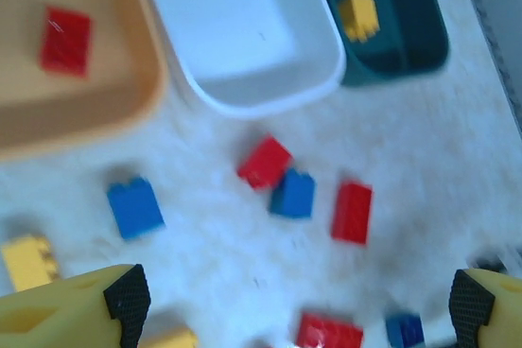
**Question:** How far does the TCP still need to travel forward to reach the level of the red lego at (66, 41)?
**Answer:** 22.6 cm

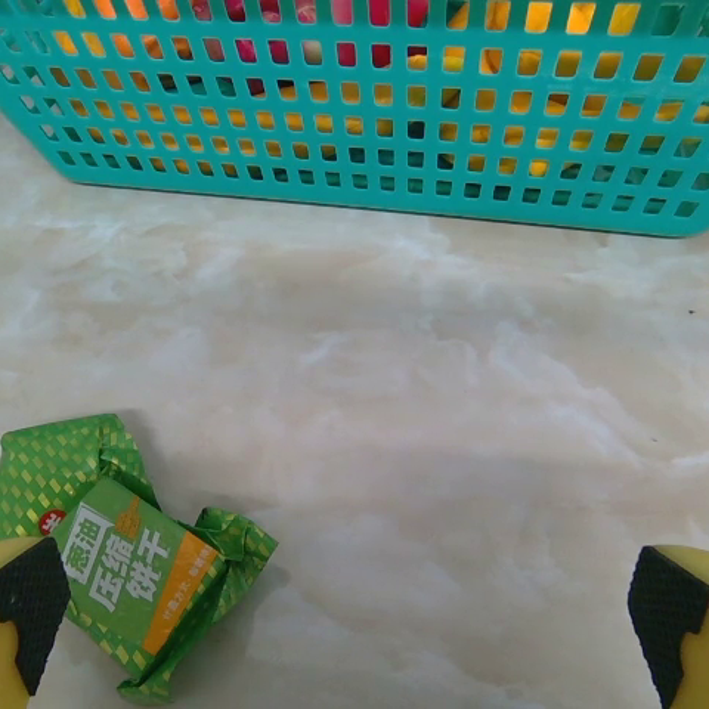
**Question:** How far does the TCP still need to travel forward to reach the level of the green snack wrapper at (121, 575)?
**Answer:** 3.1 cm

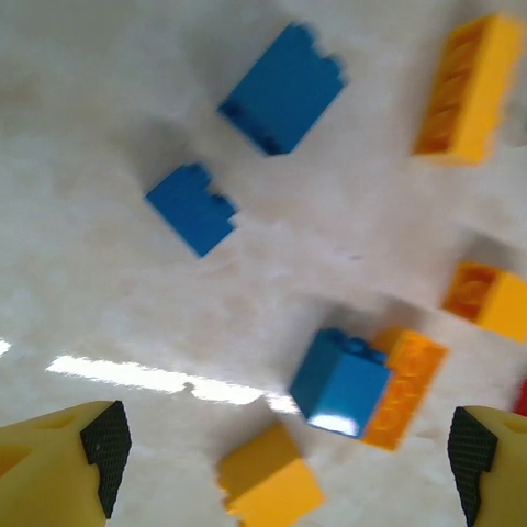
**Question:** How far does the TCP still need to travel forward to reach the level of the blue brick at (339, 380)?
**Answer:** 8.7 cm

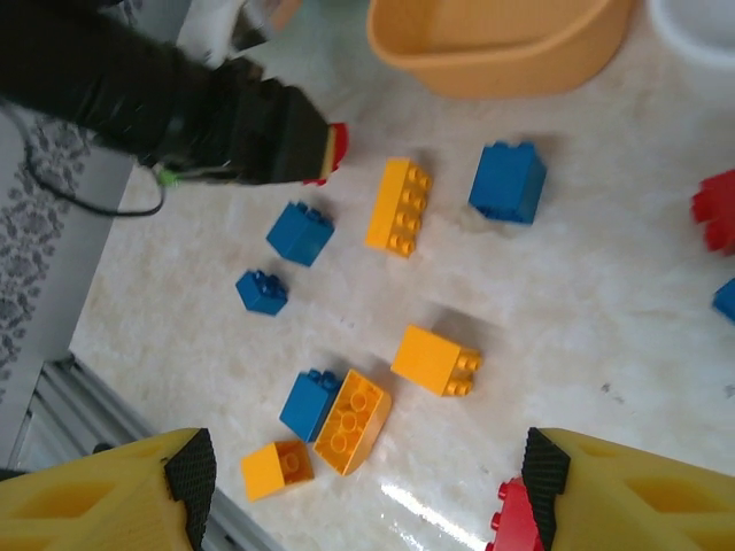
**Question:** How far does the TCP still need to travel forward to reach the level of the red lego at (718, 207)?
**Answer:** 12.8 cm

